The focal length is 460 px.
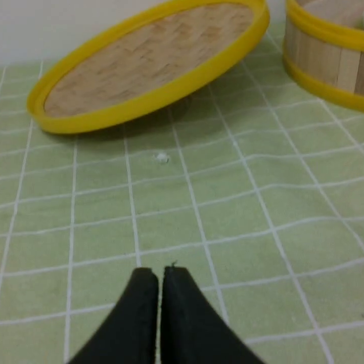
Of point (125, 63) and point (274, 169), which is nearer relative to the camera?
point (274, 169)

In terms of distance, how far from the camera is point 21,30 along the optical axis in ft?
1.88

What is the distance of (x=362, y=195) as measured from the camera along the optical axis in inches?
13.50

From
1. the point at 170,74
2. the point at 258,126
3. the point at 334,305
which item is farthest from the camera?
the point at 170,74

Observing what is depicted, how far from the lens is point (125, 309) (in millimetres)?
91

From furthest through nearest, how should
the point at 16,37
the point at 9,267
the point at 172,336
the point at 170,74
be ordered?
the point at 16,37
the point at 170,74
the point at 9,267
the point at 172,336

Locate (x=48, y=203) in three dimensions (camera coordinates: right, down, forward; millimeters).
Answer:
(-110, 18, 368)

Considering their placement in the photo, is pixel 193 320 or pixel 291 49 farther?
pixel 291 49

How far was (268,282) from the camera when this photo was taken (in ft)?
0.95

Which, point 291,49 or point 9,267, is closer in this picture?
point 9,267

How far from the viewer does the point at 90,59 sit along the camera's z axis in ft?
1.82

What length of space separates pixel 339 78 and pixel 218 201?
0.572 feet

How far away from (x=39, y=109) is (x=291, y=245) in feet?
0.96

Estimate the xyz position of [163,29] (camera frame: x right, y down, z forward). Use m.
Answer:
(-0.023, -0.183, 0.548)

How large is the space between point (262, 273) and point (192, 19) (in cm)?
34.0

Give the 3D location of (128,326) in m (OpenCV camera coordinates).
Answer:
(-0.010, 0.027, 0.084)

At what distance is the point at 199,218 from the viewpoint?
34.0cm

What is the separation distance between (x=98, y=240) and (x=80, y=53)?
1.022 feet

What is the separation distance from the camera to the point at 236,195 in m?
0.35

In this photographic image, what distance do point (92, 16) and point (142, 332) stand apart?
0.56 metres

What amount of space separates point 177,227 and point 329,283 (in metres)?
0.11

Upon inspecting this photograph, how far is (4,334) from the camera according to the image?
0.901ft

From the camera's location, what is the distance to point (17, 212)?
361 millimetres
